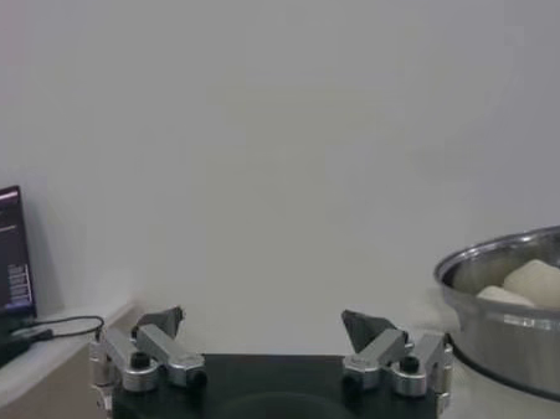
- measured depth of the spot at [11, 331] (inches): 24
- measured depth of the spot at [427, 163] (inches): 28
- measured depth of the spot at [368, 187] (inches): 28
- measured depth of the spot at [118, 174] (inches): 30
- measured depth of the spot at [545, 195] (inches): 27
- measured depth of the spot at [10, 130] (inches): 31
